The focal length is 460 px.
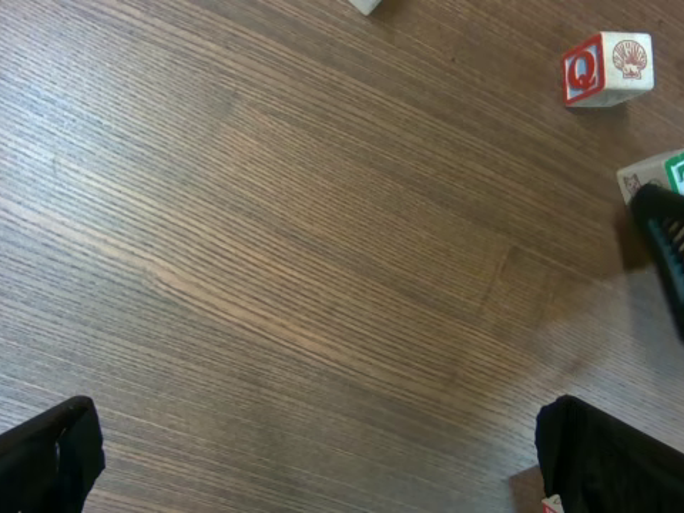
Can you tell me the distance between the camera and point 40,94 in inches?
7.90

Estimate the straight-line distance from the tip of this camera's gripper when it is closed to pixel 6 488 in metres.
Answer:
0.054

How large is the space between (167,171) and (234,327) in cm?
8.0

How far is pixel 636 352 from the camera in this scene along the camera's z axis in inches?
10.86

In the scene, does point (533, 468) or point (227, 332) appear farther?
point (533, 468)

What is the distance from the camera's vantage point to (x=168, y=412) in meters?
0.212

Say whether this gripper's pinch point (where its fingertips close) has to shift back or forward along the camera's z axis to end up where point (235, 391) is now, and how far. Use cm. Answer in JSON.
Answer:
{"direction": "forward", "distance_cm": 12.4}

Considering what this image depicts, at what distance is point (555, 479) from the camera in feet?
0.320

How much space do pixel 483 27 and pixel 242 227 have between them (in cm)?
17.1

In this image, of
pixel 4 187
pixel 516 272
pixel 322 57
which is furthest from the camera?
pixel 516 272

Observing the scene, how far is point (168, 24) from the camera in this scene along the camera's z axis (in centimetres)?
21.5

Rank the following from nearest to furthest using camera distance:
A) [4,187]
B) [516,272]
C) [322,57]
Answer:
[4,187] → [322,57] → [516,272]

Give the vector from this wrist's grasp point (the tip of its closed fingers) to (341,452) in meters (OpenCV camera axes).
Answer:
(0.004, 0.064, 0.136)

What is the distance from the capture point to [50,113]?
201 millimetres

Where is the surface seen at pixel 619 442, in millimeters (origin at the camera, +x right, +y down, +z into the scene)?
(45, 30, 76)

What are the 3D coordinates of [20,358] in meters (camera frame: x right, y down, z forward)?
(-0.141, 0.045, 0.197)

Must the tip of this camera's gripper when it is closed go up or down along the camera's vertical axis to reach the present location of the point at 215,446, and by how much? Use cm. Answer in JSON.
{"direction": "down", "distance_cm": 5.6}

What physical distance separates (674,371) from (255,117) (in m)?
0.285

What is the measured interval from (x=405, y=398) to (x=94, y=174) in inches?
7.30

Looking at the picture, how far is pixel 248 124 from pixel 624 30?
0.231 meters

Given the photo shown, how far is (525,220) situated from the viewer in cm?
25.9

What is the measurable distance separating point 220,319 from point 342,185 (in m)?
0.089

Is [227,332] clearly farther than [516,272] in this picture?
No

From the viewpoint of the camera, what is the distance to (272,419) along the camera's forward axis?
22.3cm

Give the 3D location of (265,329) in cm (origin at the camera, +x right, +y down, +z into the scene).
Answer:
(-3.7, 3.6, 22.3)

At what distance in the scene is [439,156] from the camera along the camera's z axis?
24.7cm
